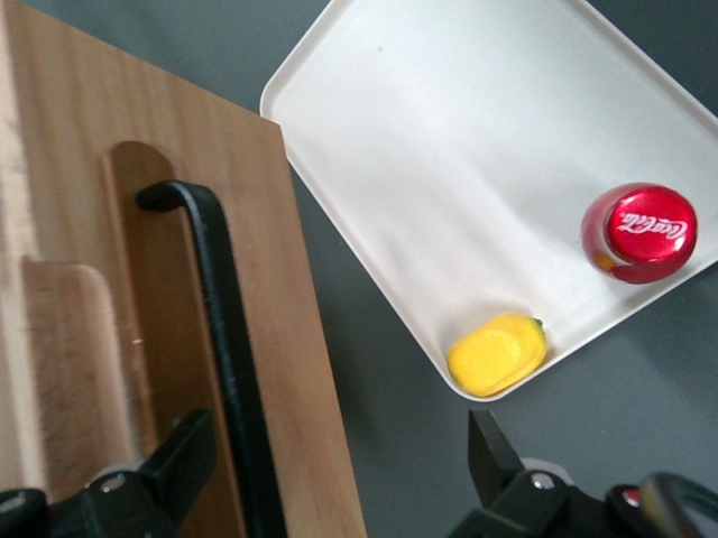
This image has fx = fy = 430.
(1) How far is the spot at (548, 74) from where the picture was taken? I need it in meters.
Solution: 0.336 m
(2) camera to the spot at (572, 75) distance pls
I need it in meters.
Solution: 0.328 m
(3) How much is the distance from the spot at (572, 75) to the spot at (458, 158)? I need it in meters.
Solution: 0.105 m
